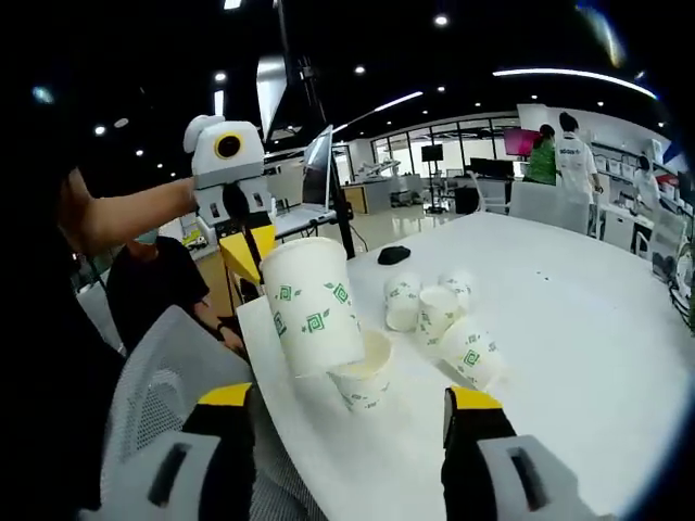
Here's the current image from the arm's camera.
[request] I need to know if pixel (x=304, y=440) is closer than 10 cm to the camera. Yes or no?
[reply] no
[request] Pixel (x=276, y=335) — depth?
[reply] 41.6 cm, roughly.
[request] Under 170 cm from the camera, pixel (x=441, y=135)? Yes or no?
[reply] no
